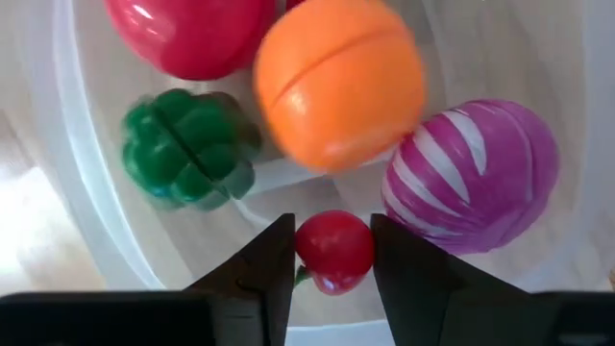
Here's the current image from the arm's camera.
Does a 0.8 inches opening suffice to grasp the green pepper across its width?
no
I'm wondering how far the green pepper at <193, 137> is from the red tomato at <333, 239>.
about 2.1 inches
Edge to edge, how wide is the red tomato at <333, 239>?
about 0.9 inches
